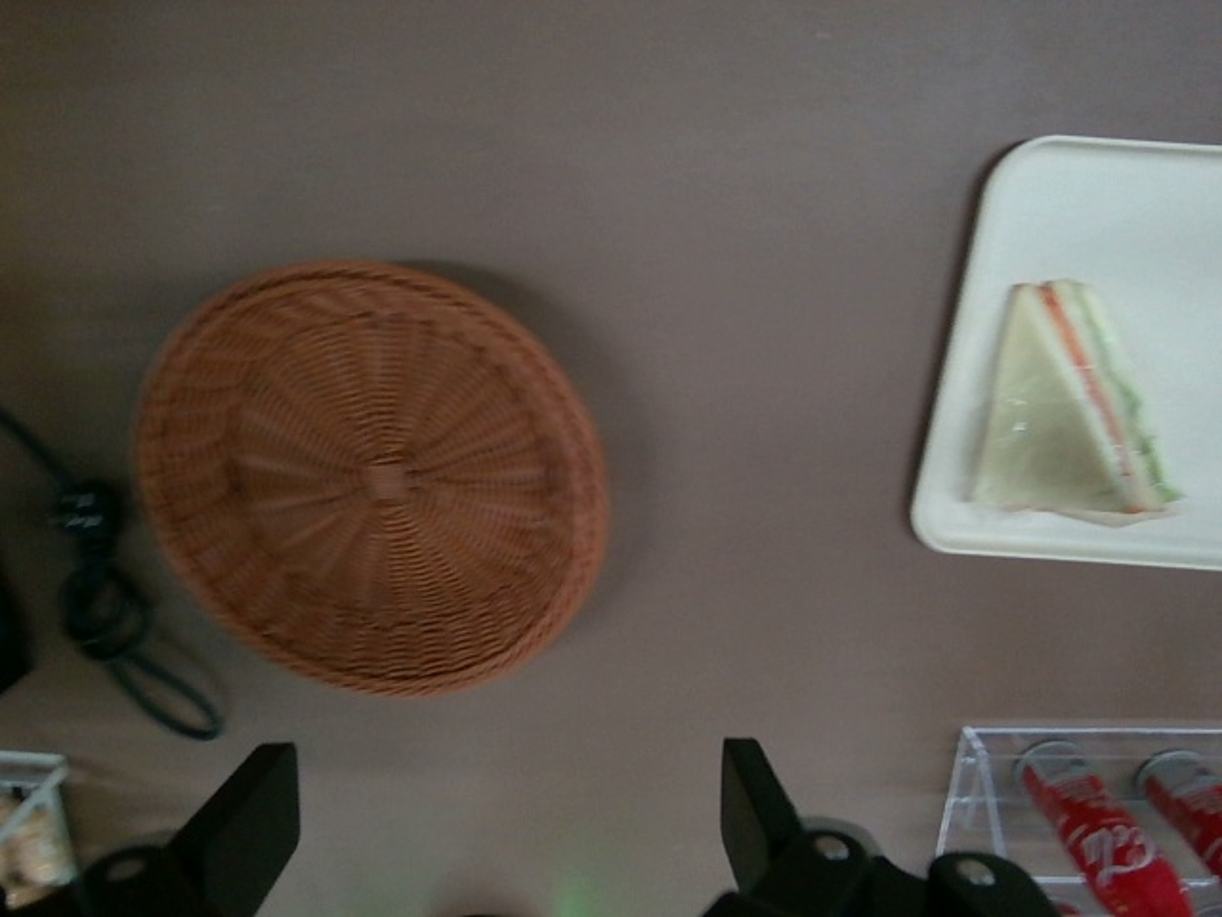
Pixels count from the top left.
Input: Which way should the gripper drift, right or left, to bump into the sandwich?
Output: right
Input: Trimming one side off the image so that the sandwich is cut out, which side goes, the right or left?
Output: right
